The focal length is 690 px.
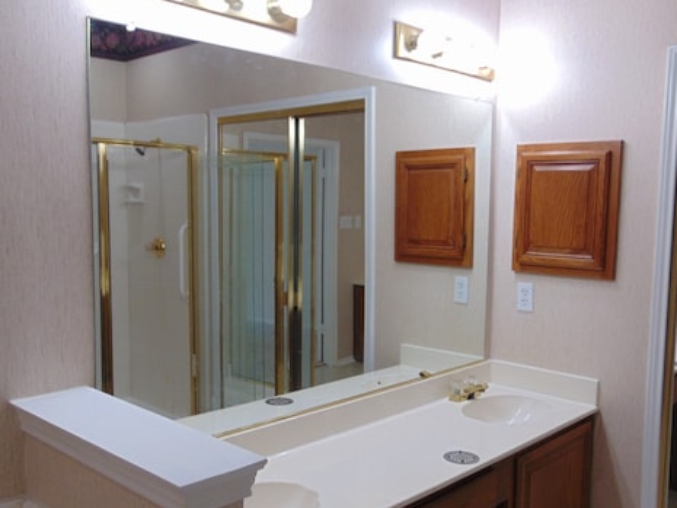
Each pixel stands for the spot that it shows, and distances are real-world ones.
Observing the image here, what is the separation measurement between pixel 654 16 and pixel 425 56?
0.78 m

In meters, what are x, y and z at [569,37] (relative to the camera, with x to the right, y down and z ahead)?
(0.85, -0.80, 2.57)

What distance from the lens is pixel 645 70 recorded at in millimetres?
2396

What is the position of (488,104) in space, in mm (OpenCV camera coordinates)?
(591, -590, 2746)

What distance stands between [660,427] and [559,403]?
35 cm

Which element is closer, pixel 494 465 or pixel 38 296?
pixel 38 296

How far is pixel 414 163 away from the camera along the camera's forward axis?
8.29 ft

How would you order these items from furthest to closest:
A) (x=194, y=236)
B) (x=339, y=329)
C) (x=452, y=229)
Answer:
1. (x=452, y=229)
2. (x=339, y=329)
3. (x=194, y=236)

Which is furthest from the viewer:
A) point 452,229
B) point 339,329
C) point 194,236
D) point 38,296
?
point 452,229

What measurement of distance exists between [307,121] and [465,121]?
82 cm

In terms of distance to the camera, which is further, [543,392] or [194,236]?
[543,392]

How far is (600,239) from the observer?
249 centimetres

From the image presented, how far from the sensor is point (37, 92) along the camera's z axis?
1.51m

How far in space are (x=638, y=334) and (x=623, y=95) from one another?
2.77 ft

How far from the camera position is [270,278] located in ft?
6.68

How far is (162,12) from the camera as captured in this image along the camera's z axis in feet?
5.58

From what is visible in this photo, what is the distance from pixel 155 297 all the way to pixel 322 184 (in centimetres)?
67

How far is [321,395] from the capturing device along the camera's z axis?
2.17 metres

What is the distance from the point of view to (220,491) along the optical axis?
1126 mm

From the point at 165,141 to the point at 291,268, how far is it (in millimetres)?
560

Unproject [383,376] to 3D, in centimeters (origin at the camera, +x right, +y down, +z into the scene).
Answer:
(16, 42, 238)

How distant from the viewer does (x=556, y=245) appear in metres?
2.61

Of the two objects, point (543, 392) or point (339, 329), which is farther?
point (543, 392)
